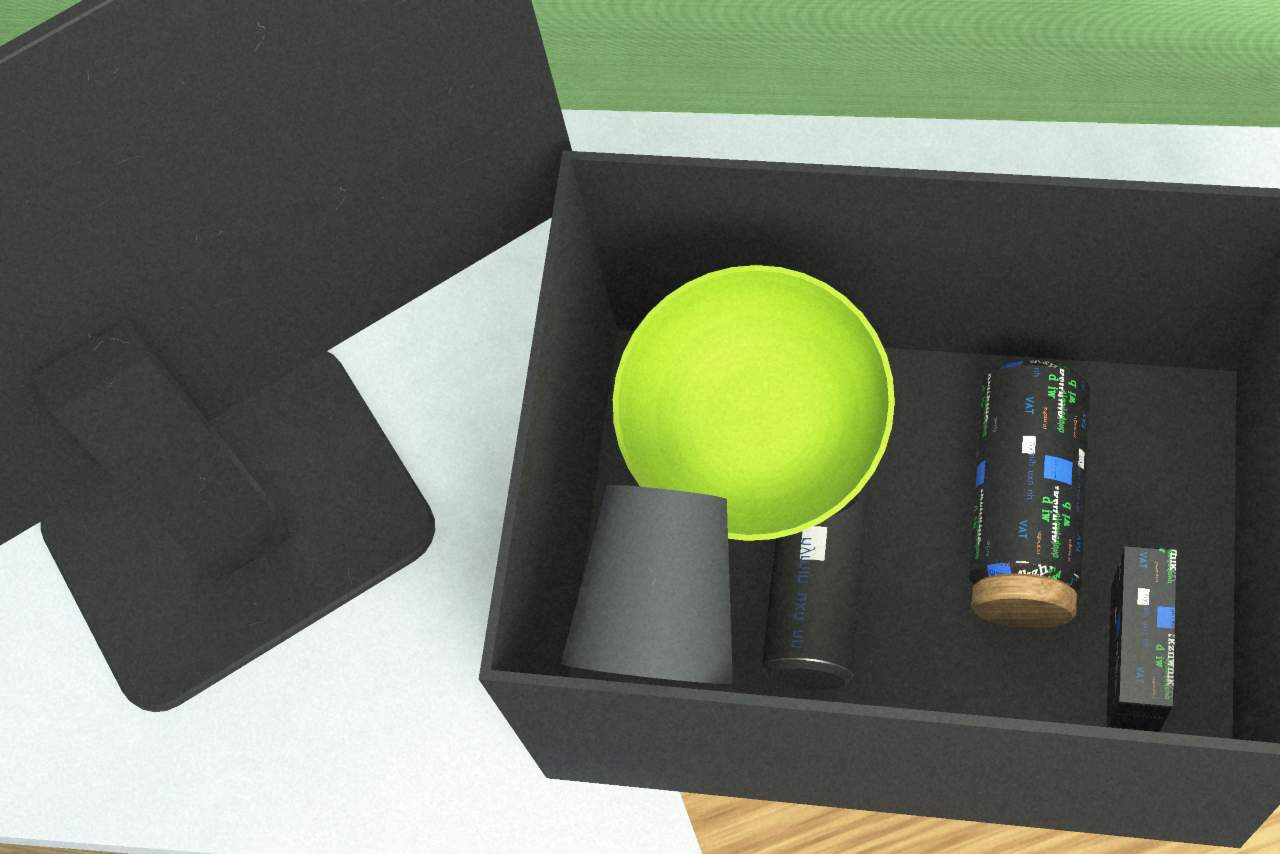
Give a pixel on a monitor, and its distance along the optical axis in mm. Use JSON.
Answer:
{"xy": [226, 275], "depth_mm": 1015}

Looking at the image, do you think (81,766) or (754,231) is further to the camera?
(81,766)

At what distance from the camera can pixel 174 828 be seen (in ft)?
3.869

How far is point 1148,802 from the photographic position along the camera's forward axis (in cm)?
103.1

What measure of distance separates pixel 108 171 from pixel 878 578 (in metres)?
0.528

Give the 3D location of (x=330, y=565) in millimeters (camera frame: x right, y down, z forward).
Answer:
(-193, 86, 1223)

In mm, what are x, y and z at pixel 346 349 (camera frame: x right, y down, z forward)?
(-193, -51, 1292)

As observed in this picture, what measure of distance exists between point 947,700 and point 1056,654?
70 millimetres

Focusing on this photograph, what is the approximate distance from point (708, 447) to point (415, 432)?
0.845ft

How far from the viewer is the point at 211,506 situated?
1.146 metres

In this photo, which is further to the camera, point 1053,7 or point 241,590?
point 1053,7

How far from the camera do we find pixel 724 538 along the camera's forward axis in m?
0.985

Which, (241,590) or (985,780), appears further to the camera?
(241,590)

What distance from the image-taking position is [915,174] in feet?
3.434

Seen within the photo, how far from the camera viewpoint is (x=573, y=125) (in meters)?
1.340

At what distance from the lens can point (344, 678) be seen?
1.204 m

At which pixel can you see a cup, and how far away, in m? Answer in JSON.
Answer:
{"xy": [656, 588], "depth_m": 0.957}

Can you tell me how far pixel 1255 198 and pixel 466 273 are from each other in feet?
1.706

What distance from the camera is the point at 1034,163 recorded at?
1.290 m
